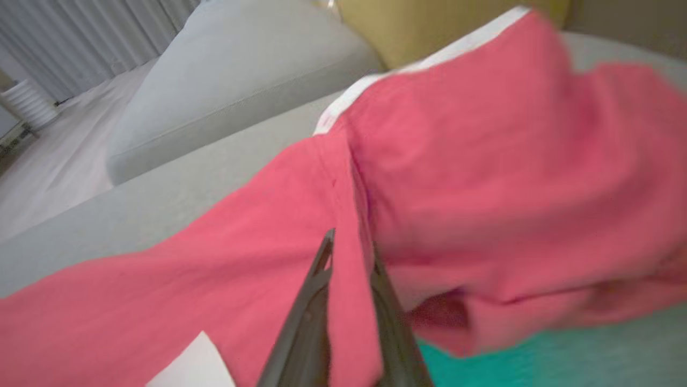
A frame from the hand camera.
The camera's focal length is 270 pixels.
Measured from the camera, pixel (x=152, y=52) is 281.0cm away.
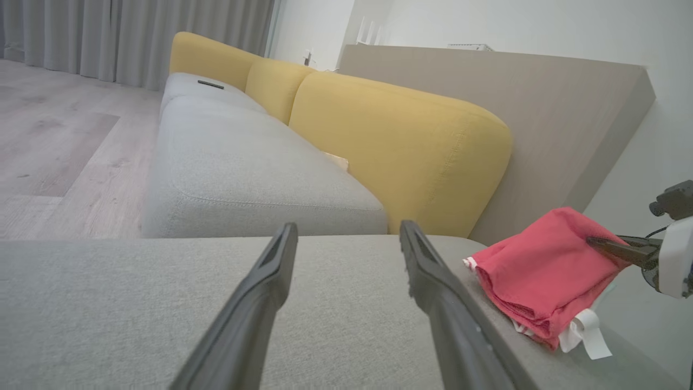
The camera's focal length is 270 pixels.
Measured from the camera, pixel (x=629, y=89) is 61.1cm away.
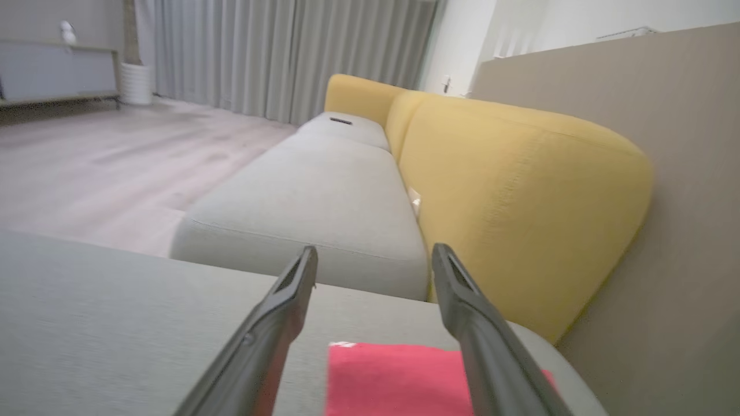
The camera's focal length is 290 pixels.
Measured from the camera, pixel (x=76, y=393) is 21.3cm away.
